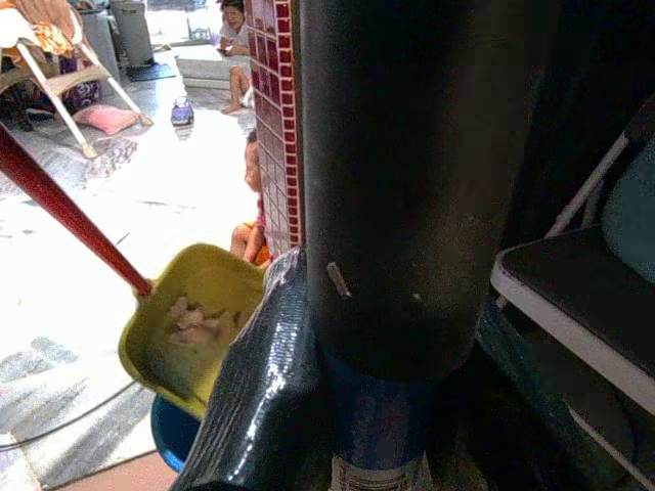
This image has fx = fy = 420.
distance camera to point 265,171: 84.7 cm
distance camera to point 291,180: 70.8 cm
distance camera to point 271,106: 68.5 cm
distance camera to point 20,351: 113.8 cm
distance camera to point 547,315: 67.9 cm
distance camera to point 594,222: 87.0 cm
